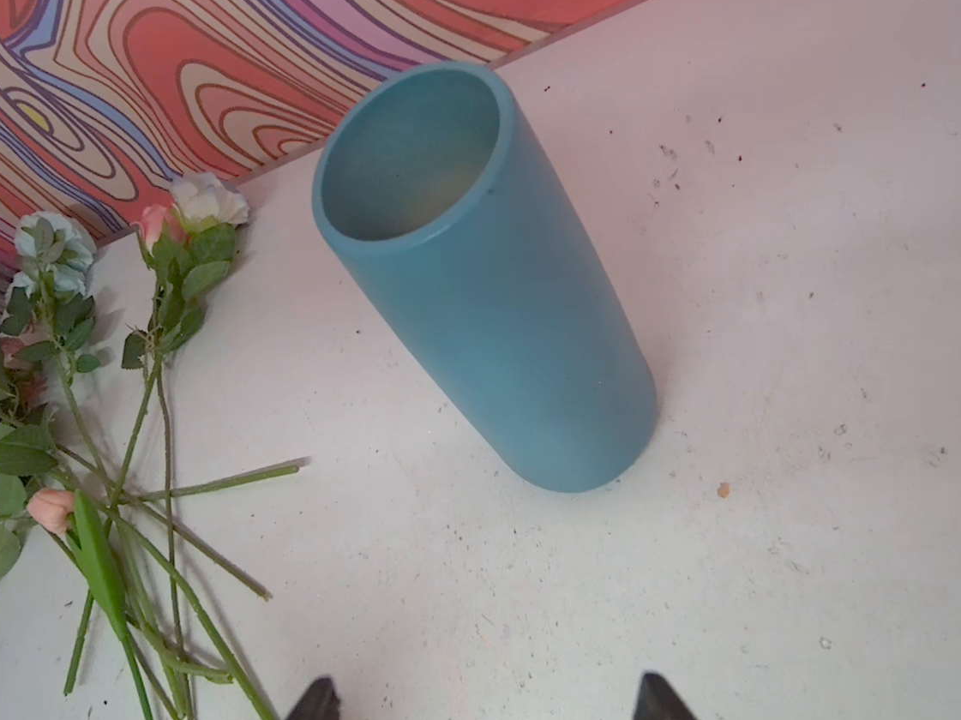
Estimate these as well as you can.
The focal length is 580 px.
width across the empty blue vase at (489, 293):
7.6 centimetres
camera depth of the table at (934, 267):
30.9 centimetres
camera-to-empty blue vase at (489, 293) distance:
18.5 centimetres
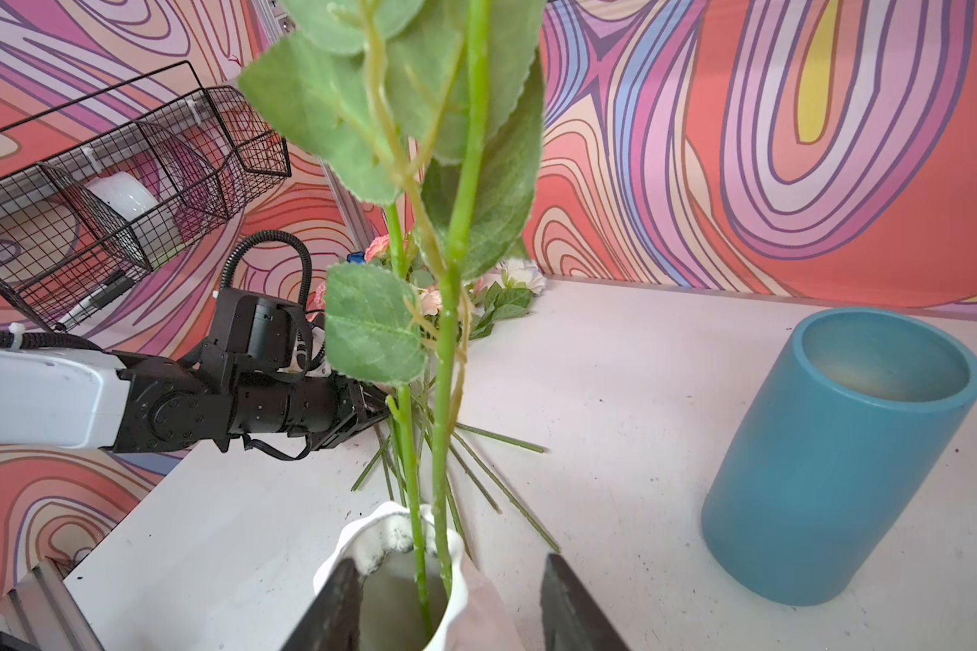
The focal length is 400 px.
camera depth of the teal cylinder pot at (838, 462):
21.8 centimetres
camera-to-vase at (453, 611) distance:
15.9 centimetres
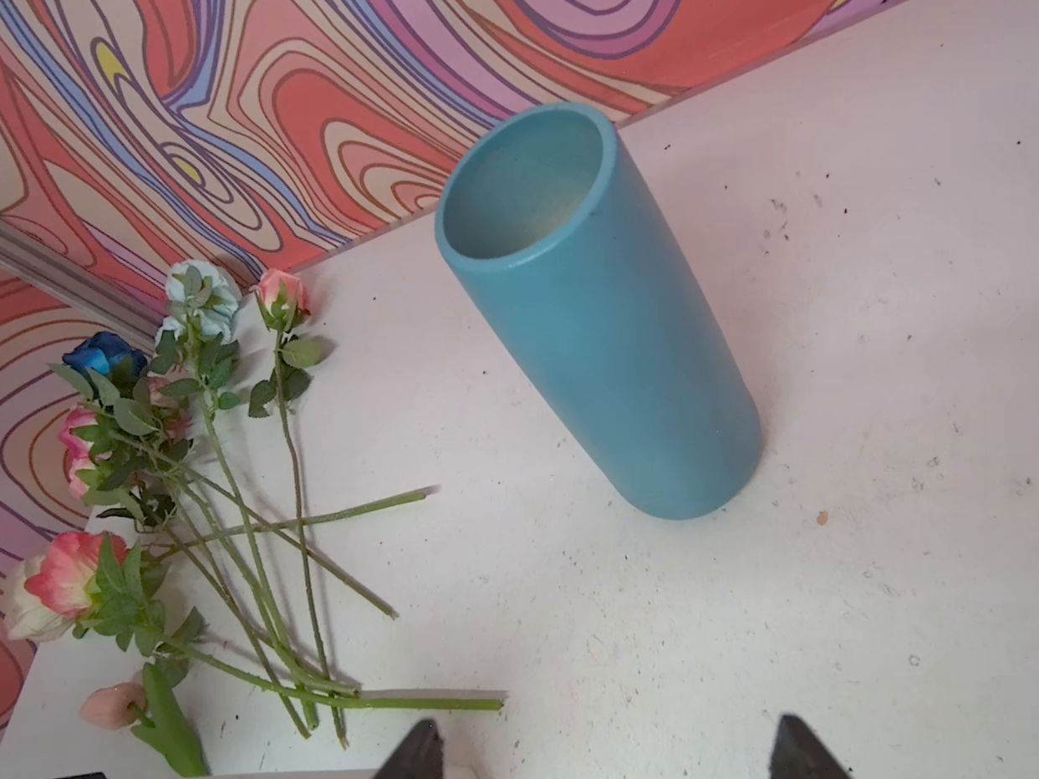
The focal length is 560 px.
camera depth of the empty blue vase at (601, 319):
20.1 centimetres
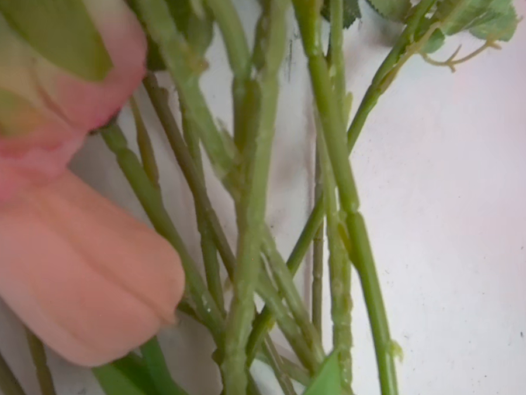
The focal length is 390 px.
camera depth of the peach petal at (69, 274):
7.5 centimetres
